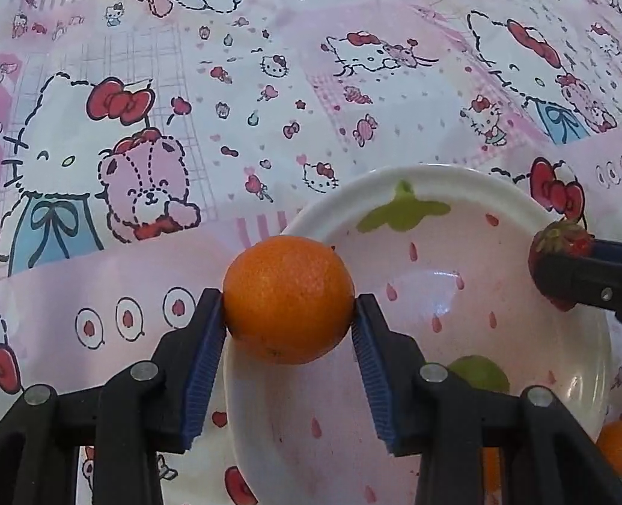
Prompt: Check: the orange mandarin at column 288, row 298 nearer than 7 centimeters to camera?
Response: no

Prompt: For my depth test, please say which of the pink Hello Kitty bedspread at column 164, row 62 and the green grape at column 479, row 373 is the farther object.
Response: the pink Hello Kitty bedspread

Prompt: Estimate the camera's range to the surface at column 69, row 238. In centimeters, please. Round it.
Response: around 14 centimeters

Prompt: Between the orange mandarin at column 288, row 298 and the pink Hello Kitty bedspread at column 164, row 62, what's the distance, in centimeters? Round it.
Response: around 18 centimeters

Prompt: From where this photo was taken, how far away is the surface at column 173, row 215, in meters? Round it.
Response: around 0.15 meters

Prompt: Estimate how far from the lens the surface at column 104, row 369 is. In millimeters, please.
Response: around 139 millimeters

